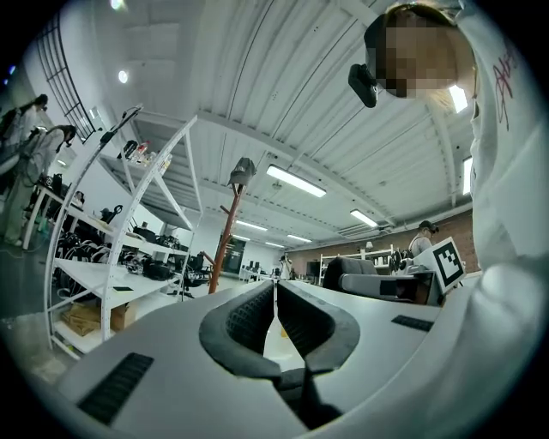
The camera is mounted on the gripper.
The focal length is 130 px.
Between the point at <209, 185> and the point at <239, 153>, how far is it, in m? Straight line: 1.466 meters.
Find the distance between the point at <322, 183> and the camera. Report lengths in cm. The depth is 263.1 centimeters.
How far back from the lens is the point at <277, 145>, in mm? 1836 millimeters from the camera.
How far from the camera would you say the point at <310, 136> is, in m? 1.725 meters or so.
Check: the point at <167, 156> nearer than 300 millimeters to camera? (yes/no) No.
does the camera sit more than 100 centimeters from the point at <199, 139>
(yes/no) Yes.
